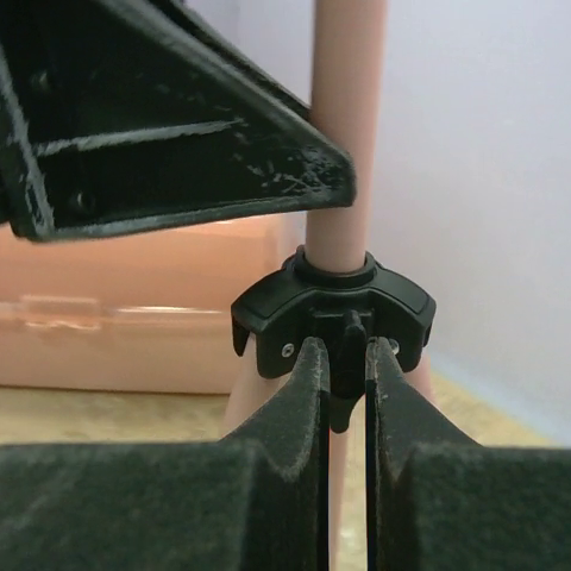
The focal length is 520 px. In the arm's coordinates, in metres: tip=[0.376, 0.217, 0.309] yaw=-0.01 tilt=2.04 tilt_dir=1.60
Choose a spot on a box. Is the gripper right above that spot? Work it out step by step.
Box: pixel (98, 314)
Spot straight below the gripper: (349, 346)
Offset right in the image ≈ -0.229 m
Offset up in the image ≈ 0.305 m
Image right, in the arm's axes = (cos(yaw), sin(yaw)) = (cos(-0.01), sin(-0.01)) = (1.000, -0.010)
Image up, in the arm's axes = (-sin(yaw), cos(yaw)) = (0.010, 1.000)
Move = offset right · image right + offset up · image up = -0.229 · (1.000, -0.010) + 0.305 · (0.010, 1.000) = (-0.226, 0.307) m
New position = tip + move = (0.376, 0.217) + (-0.226, 0.307) = (0.150, 0.524) m
Length of the move = √((-0.226)² + 0.307²) = 0.381 m
Lined up (within 0.02 m)? 0.381 ≥ 0.02, so no
